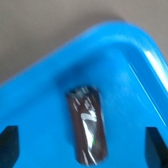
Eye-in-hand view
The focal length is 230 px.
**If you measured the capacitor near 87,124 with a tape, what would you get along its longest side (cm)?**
6.7 cm

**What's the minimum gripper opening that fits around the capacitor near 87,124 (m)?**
0.025 m

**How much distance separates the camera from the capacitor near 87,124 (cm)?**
18.8 cm

